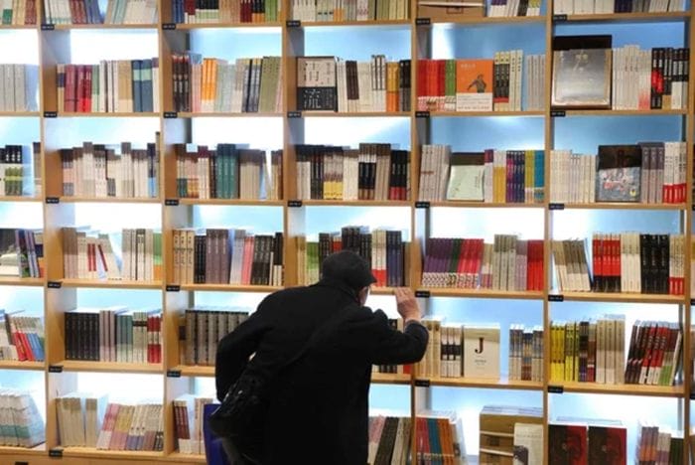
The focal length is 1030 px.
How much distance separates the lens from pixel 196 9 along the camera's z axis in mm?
5367

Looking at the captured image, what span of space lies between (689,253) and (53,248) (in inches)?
129

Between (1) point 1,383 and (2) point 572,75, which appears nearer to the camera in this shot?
(2) point 572,75

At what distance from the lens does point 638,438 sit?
5.09 meters

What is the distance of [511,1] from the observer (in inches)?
199

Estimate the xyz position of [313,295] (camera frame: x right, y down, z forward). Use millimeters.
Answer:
(-128, 236, 3873)

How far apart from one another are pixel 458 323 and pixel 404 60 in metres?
1.39

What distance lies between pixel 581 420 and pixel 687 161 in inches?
55.0

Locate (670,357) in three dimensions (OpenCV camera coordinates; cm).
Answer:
(157, 60, 501)

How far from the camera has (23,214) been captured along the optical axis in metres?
6.05

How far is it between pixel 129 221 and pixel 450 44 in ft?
6.79

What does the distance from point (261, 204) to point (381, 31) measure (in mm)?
1136

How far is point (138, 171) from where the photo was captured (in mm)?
5516

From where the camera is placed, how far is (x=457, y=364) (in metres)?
5.25

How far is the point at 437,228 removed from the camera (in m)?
5.62

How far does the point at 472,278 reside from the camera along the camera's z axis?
5238mm

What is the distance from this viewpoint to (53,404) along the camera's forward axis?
18.4ft

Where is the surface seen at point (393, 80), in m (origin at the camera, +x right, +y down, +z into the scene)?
(0.23, -0.77, 5.23)

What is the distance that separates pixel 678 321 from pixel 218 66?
272 cm
